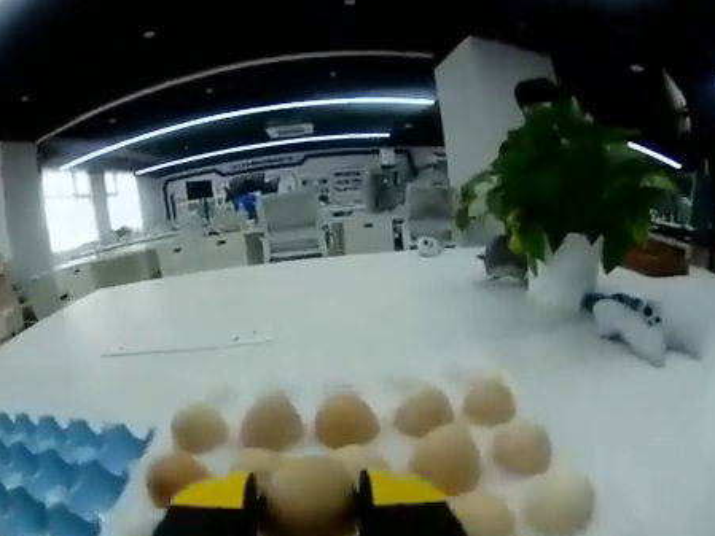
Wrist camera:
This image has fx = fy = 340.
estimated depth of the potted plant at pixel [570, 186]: 15 inches.
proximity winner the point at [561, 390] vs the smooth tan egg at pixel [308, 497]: The smooth tan egg at pixel [308, 497].
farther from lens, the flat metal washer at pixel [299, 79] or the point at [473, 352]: No flat metal washer in this image.
